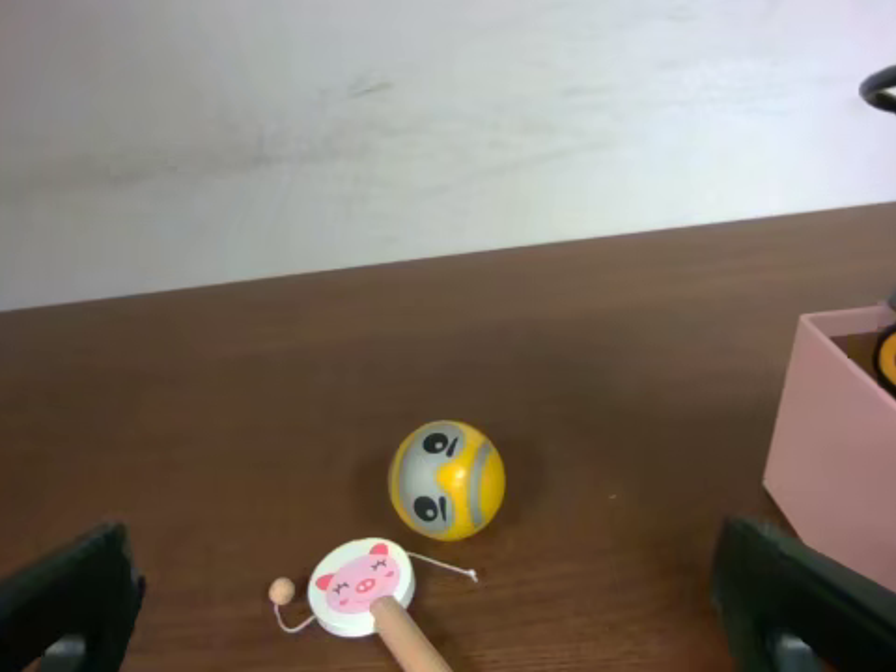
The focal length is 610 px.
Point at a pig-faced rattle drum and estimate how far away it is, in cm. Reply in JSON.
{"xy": [361, 587], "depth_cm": 28.0}
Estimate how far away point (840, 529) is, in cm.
25.0
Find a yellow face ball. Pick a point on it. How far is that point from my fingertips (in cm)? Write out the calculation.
Where the fingertips would meet: pixel (426, 552), depth ≈ 9.5 cm
Yellow face ball: pixel (448, 465), depth ≈ 28.2 cm
Ahead = object depth − fingertip depth = 28.2 − 9.5 = 18.7 cm
Right of the fingertips ≈ 0.9 cm
Down from the fingertips ≈ 2.5 cm
Distance = √(ahead² + right² + down²) = √(18.7² + 0.9² + 2.5²) = 18.9 cm
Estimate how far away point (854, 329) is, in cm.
26.0
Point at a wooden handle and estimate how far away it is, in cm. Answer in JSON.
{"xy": [394, 631], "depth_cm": 25.7}
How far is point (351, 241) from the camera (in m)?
0.63
